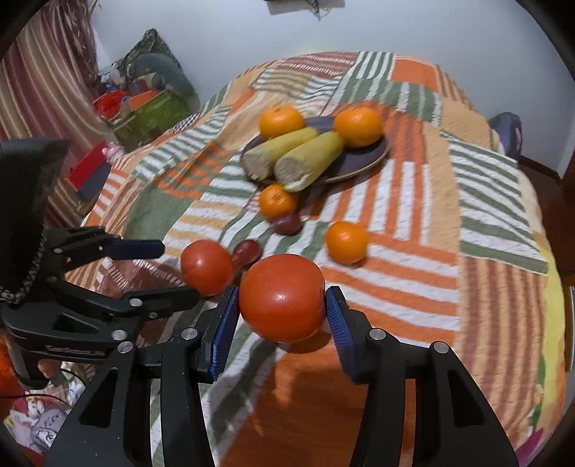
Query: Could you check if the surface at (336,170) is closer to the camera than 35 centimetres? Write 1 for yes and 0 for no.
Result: 1
